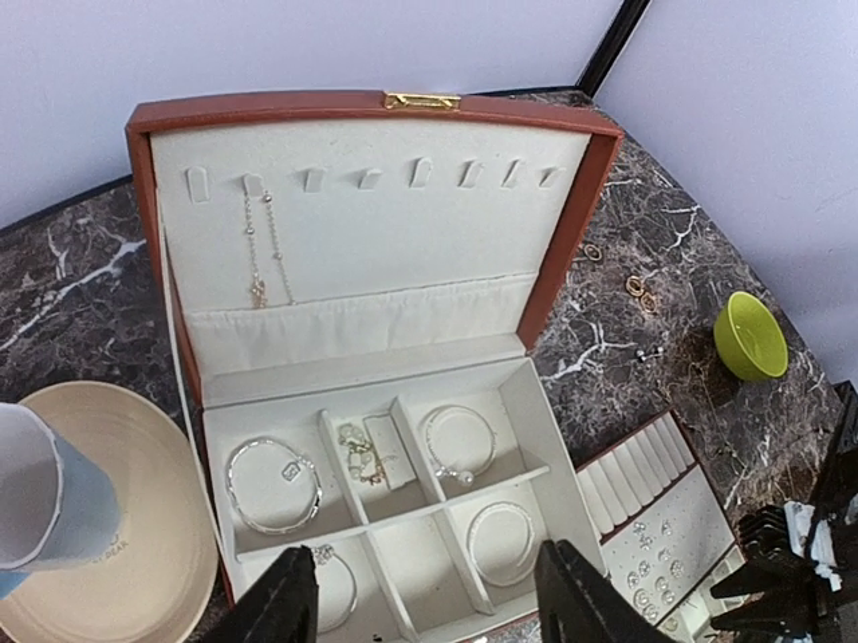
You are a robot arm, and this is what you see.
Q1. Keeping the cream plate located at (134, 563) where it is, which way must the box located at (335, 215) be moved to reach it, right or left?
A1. Left

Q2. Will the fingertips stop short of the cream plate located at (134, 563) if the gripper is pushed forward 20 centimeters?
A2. No

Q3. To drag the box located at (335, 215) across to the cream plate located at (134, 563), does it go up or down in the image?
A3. Down

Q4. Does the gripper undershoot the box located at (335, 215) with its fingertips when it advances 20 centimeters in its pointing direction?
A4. No

